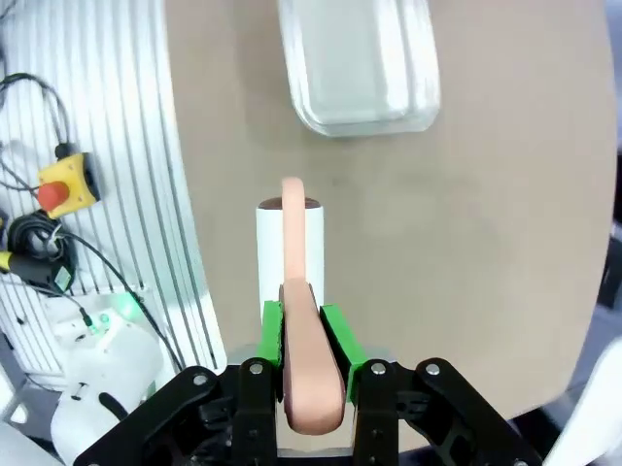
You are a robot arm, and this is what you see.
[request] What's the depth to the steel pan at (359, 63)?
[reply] 12.5 in
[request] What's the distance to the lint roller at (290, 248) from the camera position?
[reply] 6.7 in
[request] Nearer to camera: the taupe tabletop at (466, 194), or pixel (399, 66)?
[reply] pixel (399, 66)
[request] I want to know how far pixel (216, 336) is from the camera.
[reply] 21.8 in
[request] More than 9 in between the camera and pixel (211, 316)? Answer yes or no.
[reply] yes
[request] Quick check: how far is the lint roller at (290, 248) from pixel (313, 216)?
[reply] 1.2 in
